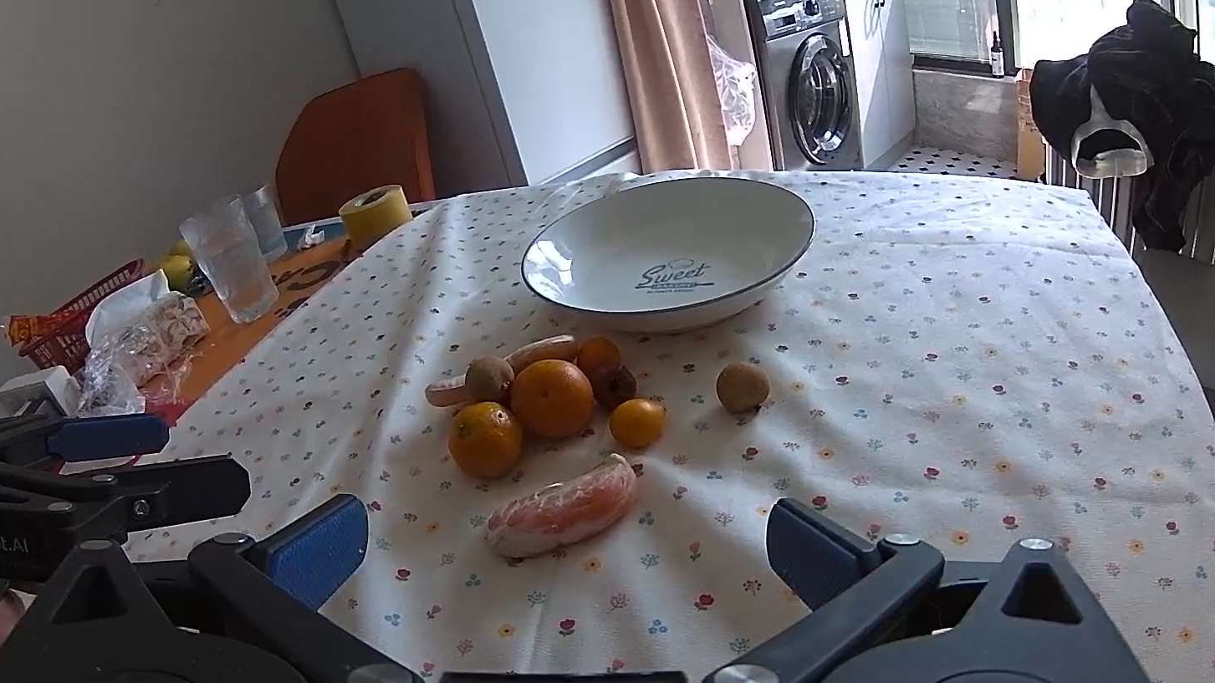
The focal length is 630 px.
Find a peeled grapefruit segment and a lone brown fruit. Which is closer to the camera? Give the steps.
Peeled grapefruit segment: pixel (563, 508), depth ~ 27.0 cm
Lone brown fruit: pixel (742, 385), depth ~ 30.9 cm
Depths: 27.0 < 30.9
Answer: peeled grapefruit segment
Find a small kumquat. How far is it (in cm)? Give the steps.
Position in the image: (637, 423)
Edges: (615, 439), (663, 406)
Size in the image = sqrt((663 - 615)**2 + (439 - 406)**2) = 58 px
True size ~ 3.0 cm
Depth = focal length * true size / size in the image = 630 * 3.0 / 58 = 32.6 cm
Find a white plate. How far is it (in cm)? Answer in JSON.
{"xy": [588, 234], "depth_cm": 49.0}
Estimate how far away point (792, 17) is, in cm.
159.2
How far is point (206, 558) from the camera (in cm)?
7.7
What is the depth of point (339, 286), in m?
0.586
